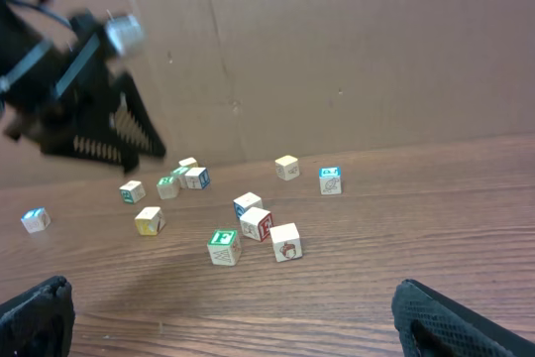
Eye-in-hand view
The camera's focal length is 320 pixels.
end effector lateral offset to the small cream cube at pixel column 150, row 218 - left: 13.5cm
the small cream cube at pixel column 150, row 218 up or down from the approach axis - down
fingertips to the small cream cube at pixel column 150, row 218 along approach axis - 33.1cm
